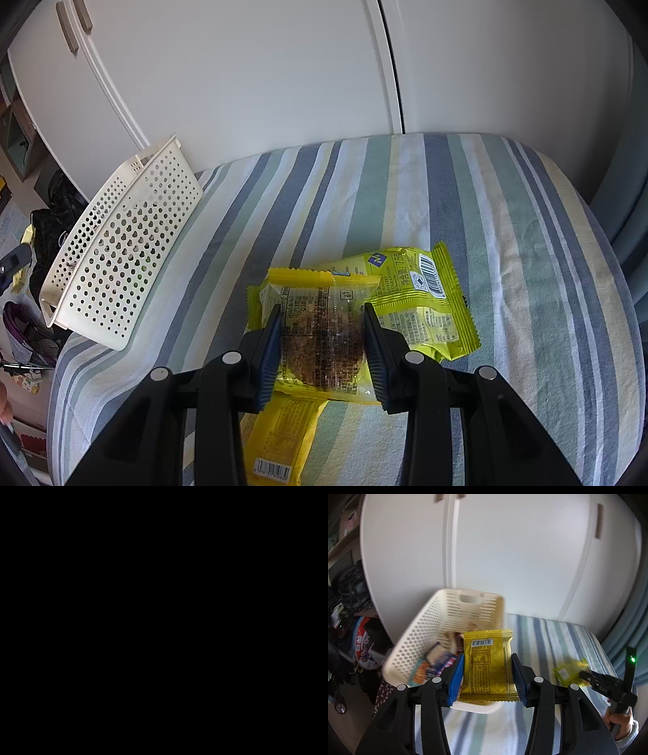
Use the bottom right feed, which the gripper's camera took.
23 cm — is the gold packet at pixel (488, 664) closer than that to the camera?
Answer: Yep.
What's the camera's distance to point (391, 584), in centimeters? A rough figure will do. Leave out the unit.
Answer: 36
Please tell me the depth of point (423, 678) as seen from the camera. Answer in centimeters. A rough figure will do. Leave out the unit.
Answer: 20
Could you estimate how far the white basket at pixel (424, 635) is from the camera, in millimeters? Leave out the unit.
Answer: 267
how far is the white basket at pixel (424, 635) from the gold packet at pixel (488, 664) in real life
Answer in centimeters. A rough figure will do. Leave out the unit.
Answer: 22
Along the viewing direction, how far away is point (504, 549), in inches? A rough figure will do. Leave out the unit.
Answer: 12
